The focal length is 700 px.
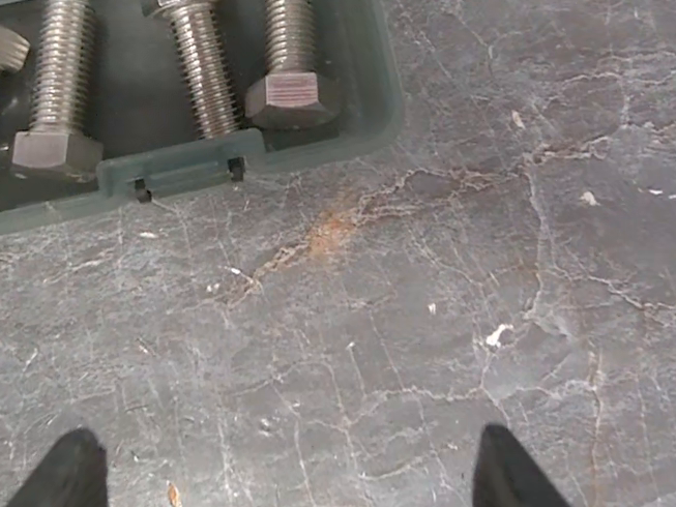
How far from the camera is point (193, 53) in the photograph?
0.188 m

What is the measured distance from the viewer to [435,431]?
216 millimetres

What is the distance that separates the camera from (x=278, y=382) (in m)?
0.213

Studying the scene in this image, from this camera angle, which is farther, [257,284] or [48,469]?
[257,284]

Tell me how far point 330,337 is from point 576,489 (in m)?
0.079

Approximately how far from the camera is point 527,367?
0.218m

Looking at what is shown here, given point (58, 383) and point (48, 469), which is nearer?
point (48, 469)

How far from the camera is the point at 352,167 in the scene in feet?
0.693

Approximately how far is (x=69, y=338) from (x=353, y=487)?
9.0 centimetres

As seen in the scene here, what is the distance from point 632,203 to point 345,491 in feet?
0.377

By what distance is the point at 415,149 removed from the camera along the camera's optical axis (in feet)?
0.698

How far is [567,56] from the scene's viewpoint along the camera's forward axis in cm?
21.5

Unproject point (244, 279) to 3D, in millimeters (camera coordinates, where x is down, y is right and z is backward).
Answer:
(6, -28, -211)

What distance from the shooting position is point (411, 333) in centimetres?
21.5

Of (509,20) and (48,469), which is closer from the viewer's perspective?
(48,469)

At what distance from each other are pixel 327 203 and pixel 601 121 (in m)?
0.087

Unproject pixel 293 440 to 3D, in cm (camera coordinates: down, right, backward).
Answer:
(4.7, -1.4, -21.4)

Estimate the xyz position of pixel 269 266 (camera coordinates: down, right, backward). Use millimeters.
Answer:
(2, -21, -211)

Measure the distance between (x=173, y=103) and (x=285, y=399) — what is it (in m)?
0.087

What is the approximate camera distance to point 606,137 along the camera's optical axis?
8.52 inches

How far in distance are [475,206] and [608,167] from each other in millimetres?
42
